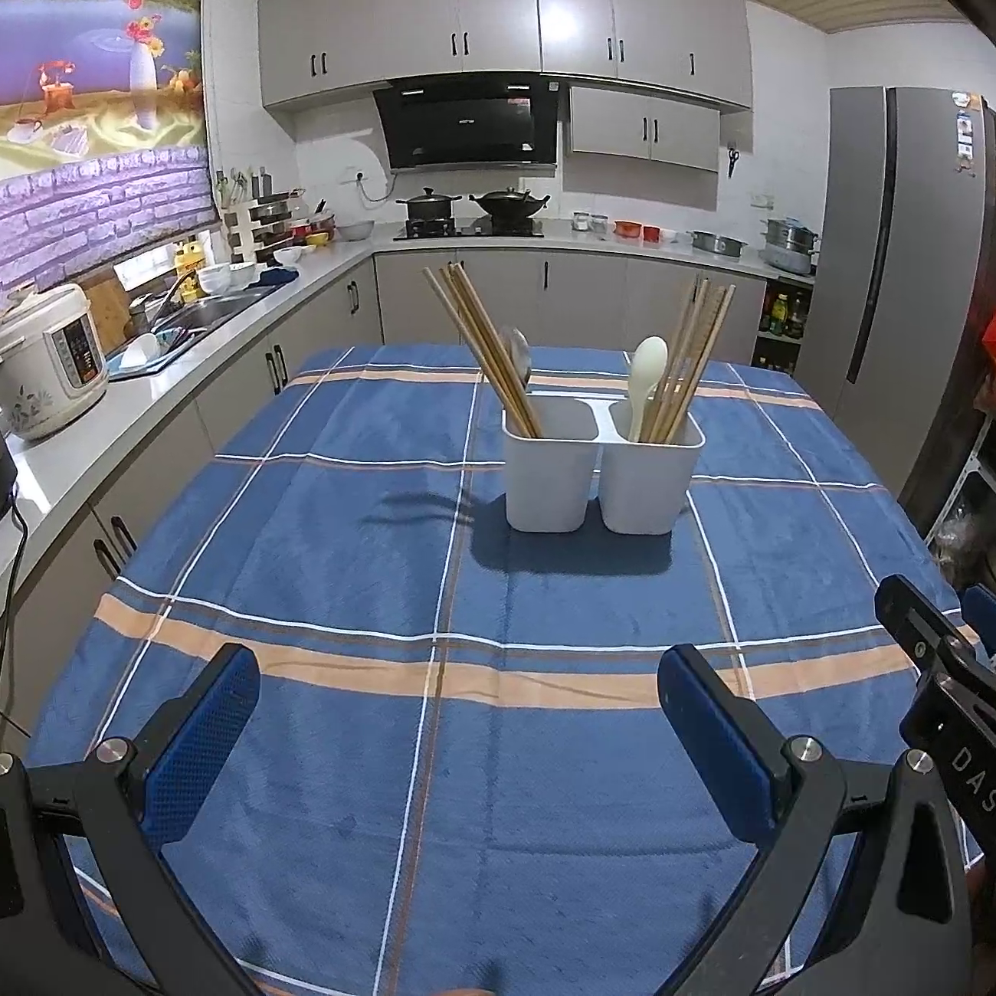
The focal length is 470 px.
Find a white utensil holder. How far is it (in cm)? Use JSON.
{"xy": [549, 472], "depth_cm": 33.6}
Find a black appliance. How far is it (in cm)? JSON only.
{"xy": [494, 119], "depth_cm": 171.8}
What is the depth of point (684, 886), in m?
0.168
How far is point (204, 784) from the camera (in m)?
0.076
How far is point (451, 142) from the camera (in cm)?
186.9
